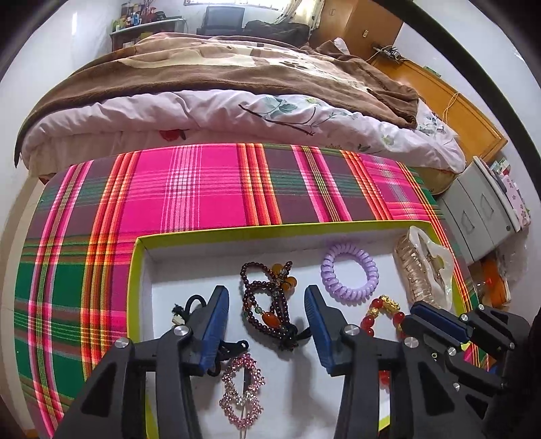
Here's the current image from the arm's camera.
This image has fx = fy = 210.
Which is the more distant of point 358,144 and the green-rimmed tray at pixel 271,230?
point 358,144
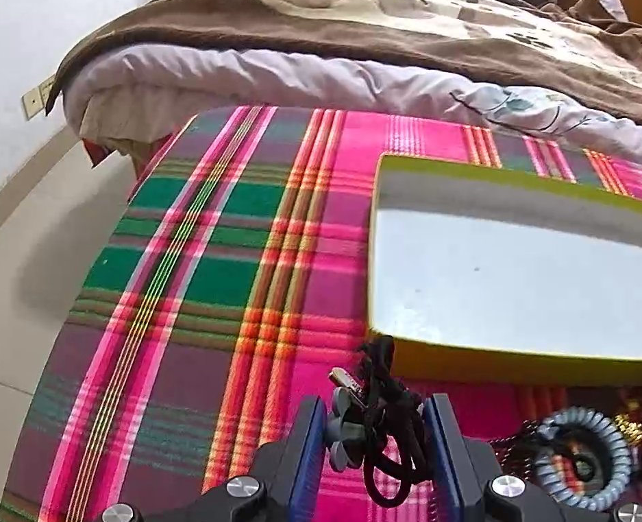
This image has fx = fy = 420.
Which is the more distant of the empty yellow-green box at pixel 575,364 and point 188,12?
point 188,12
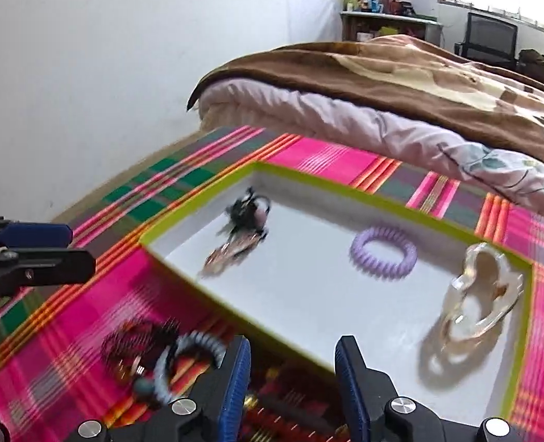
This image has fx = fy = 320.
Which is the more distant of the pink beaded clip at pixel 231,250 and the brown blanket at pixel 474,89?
the brown blanket
